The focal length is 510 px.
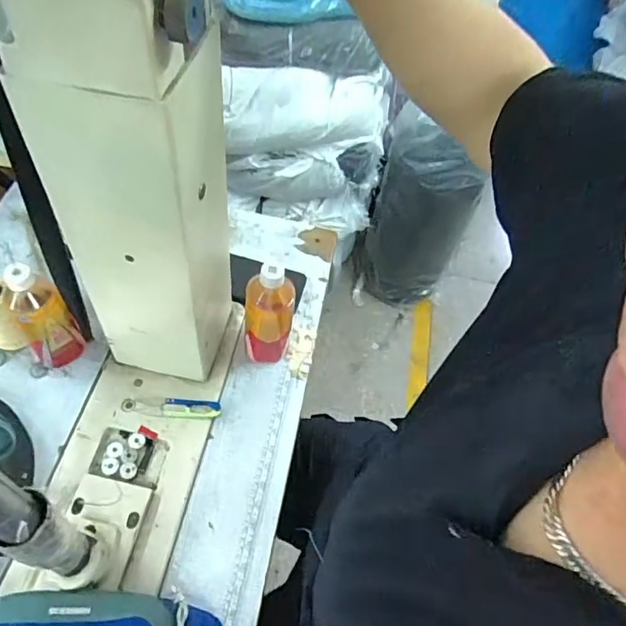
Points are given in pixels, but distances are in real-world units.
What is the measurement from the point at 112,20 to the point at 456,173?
1087mm

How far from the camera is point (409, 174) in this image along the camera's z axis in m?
1.308

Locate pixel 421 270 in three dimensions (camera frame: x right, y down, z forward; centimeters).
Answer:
(33.8, -13.5, 164.2)

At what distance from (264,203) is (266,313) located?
2.992ft

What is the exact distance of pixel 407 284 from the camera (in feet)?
5.570

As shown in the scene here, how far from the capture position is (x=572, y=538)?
201 millimetres

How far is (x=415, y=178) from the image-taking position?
4.307 feet

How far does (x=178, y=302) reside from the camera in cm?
57.7

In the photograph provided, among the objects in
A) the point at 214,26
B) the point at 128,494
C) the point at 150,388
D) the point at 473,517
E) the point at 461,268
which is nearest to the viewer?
the point at 473,517

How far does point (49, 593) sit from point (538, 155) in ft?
1.985

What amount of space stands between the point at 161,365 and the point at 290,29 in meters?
0.874

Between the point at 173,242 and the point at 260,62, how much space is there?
36.11 inches

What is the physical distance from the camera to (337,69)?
1.231 m

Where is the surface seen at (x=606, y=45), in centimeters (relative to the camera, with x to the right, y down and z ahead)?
(116.5, -107.1, 214.4)

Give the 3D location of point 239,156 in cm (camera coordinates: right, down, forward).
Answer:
(-19.7, -41.4, 132.9)

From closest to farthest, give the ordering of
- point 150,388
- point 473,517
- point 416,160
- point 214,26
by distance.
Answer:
point 473,517 < point 214,26 < point 150,388 < point 416,160

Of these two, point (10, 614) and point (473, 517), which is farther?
point (10, 614)

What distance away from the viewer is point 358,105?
1.375m

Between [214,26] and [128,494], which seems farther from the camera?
[128,494]

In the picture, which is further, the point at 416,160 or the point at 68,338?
the point at 416,160

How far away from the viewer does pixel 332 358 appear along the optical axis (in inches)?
65.72

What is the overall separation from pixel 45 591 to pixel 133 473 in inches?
6.62

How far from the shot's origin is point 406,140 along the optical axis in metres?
1.304
